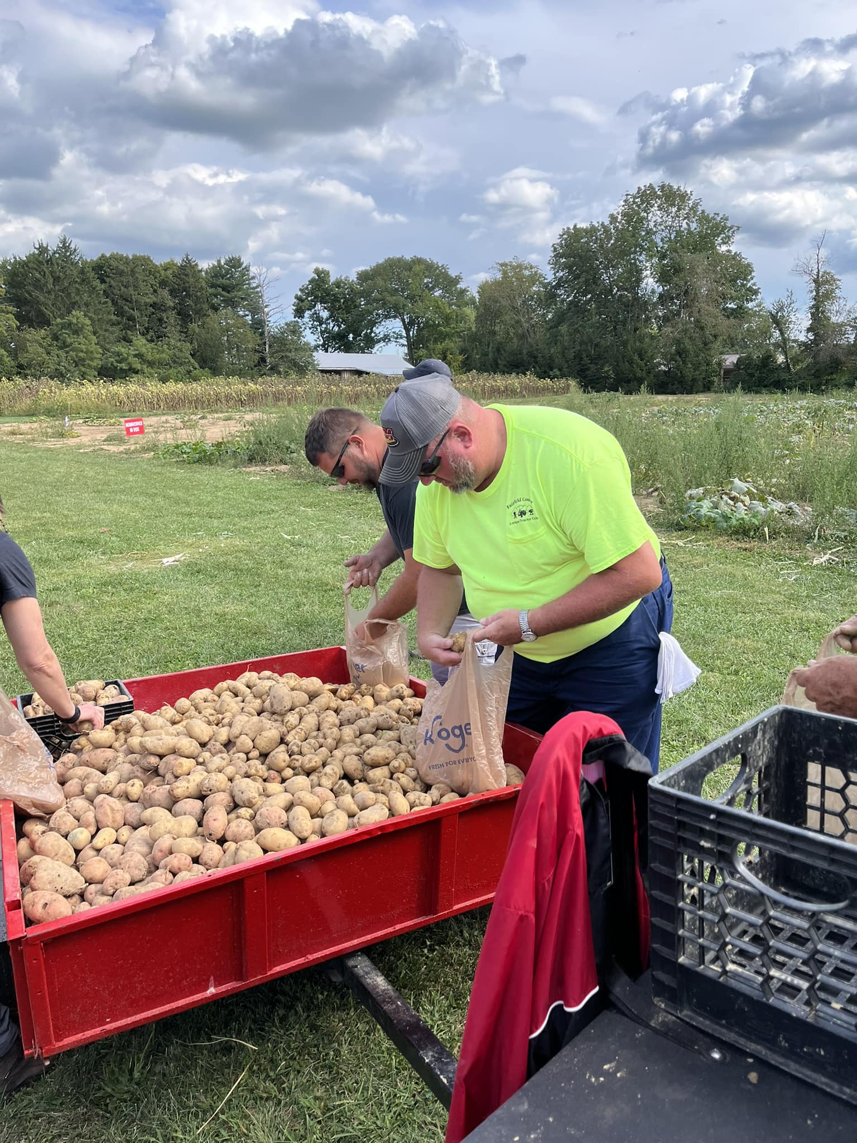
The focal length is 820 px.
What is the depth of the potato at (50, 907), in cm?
210.5
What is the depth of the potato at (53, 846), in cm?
242.4
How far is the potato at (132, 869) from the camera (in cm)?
237.9
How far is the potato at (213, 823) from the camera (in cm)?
254.9
